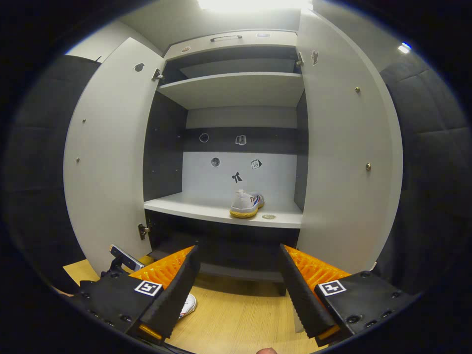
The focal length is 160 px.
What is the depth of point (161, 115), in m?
0.456
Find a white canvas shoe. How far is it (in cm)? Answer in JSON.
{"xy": [249, 201], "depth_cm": 39.5}
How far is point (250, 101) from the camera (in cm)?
54.4
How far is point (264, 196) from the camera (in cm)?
63.1
